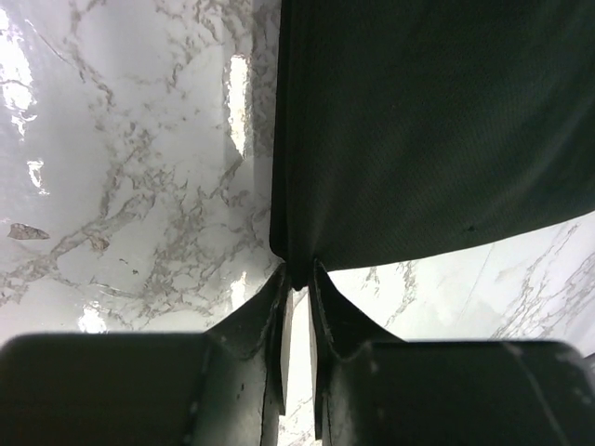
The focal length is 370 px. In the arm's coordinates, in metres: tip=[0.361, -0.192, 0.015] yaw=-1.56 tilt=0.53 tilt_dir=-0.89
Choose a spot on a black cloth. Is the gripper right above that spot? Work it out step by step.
Black cloth: at (434, 124)
Where the gripper would land: (296, 266)
Offset right in the picture ≈ 0.065 m
Offset up in the picture ≈ 0.050 m
Picture right, in the arm's axes = (cos(yaw), sin(yaw)) = (cos(-1.56), sin(-1.56)) = (0.011, -1.000)
Picture up, in the arm's axes = (-sin(yaw), cos(yaw)) = (1.000, 0.011)
Move = offset right × picture right + offset up × picture up = 0.065 × (0.011, -1.000) + 0.050 × (1.000, 0.011) = (0.051, -0.064) m
Target = tip + move = (0.361, -0.192) + (0.051, -0.064) = (0.412, -0.256) m
Distance to move = √(0.051² + (-0.064)²) = 0.082 m
Lined up (within 0.02 m)? 0.082 ≥ 0.02, so no
